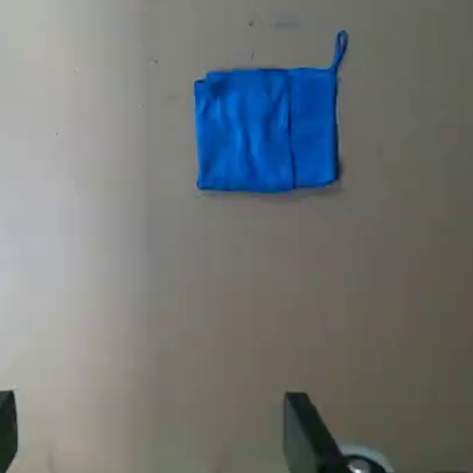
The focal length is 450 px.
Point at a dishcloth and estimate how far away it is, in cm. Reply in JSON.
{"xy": [268, 131], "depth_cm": 55.4}
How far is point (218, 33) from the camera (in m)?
0.547
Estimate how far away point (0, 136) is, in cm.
58.1
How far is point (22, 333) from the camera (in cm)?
62.3
